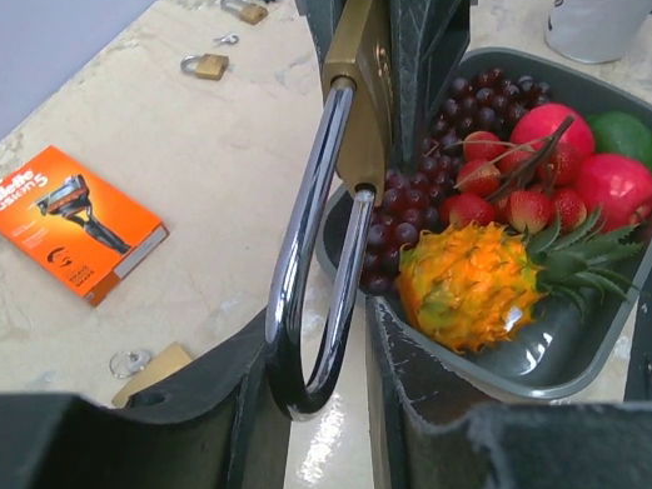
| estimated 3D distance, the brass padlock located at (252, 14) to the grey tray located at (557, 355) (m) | 0.576 |
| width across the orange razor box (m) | 0.100 |
